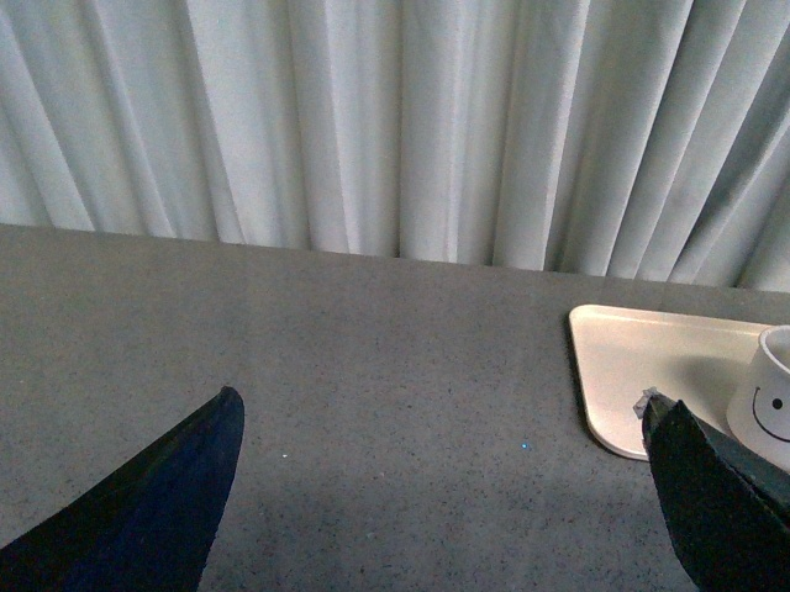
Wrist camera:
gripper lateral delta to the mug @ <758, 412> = 11.0 inches to the right.
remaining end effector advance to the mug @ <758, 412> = 8.4 inches.
